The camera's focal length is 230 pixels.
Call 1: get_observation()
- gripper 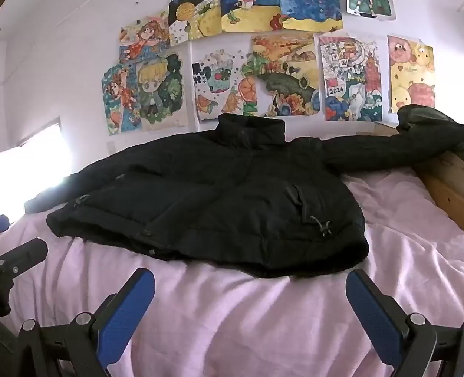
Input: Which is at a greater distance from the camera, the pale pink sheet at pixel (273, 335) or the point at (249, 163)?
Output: the point at (249, 163)
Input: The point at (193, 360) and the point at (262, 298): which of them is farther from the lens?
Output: the point at (262, 298)
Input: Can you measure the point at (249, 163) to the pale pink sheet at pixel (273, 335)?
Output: 0.536 m
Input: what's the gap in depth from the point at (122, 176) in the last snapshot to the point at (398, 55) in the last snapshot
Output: 0.158 m
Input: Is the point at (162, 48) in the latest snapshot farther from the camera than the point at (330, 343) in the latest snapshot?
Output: yes
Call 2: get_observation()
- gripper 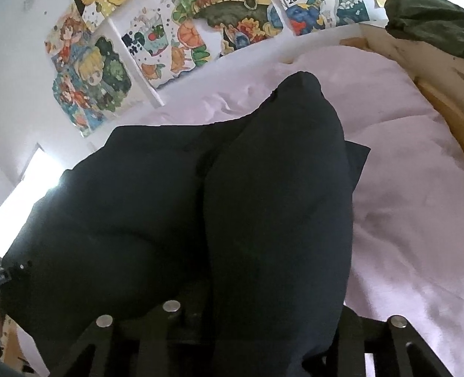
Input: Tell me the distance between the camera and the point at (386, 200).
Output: 0.196 m
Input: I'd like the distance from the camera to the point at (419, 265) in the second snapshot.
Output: 0.133 m
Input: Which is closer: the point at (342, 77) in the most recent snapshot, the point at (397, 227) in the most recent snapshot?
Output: the point at (397, 227) in the most recent snapshot
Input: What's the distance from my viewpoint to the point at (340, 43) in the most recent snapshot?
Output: 0.556 m
